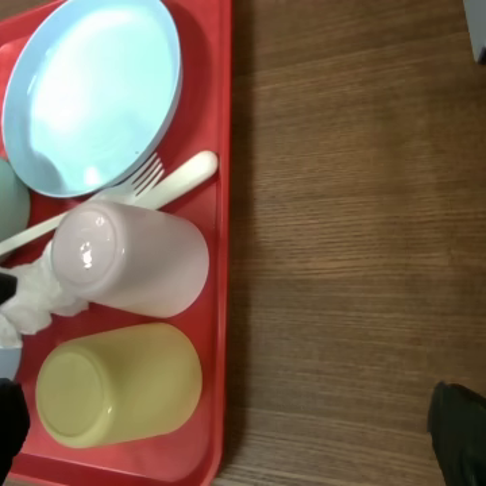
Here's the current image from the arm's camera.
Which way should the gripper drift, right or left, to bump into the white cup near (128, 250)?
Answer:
left
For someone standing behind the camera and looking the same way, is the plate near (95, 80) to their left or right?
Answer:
left
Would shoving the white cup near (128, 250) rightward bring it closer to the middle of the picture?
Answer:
yes
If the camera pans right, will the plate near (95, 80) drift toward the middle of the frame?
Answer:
no
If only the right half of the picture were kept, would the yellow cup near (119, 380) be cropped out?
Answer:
yes
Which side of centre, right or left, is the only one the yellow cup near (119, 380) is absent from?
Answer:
right
